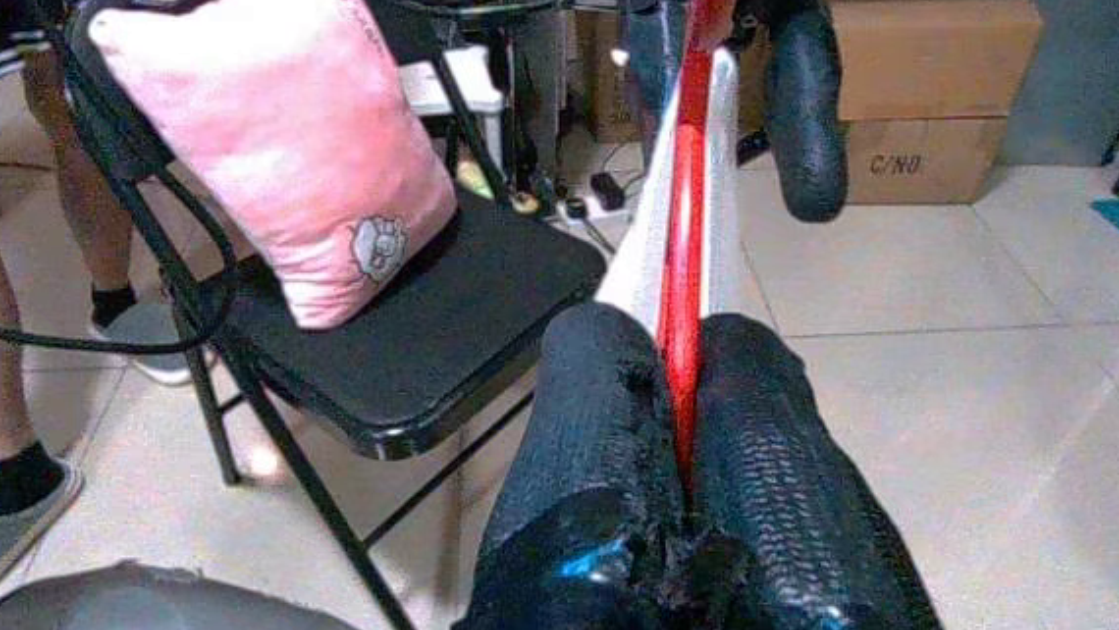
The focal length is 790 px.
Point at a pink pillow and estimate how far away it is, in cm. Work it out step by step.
Position in the image: (269, 87)
Edges: (210, 1), (405, 262)
Apparent size = √((405 - 210)² + (262 - 1)²) = 326 px
Actual size ≈ 31.4 cm
Depth = focal length × actual size / apparent size = 790 × 31.4 / 326 = 76.1 cm
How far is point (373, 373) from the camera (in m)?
0.80
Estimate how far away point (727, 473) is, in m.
0.07
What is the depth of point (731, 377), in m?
0.08
